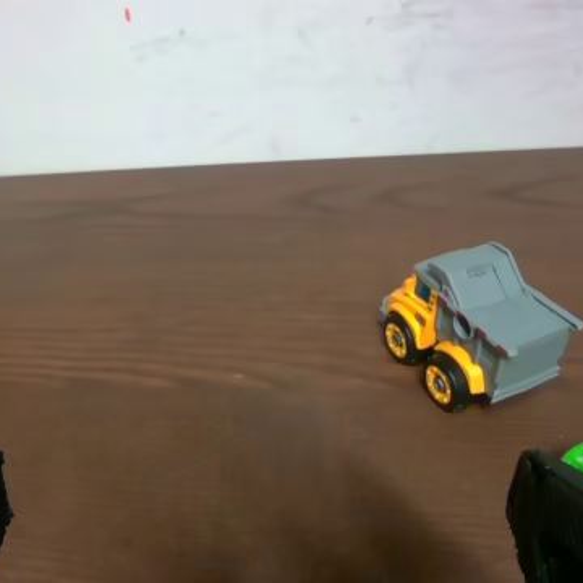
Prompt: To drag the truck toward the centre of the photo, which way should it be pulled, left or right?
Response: left

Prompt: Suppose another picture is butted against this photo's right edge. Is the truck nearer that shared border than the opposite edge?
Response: yes

